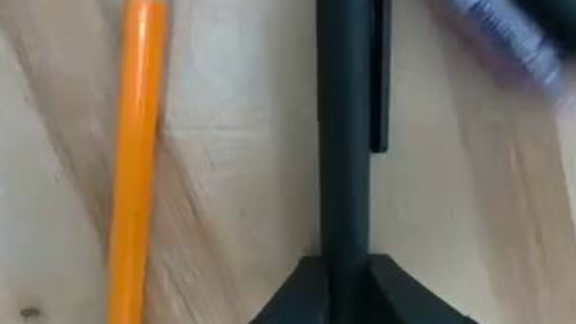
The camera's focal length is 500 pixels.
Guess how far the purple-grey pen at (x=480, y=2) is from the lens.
78 millimetres
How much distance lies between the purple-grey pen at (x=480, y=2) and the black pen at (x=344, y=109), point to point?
26 millimetres
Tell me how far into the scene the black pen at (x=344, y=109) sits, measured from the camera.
82 millimetres
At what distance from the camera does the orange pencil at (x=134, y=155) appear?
85 millimetres
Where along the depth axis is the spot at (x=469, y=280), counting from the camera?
92 millimetres
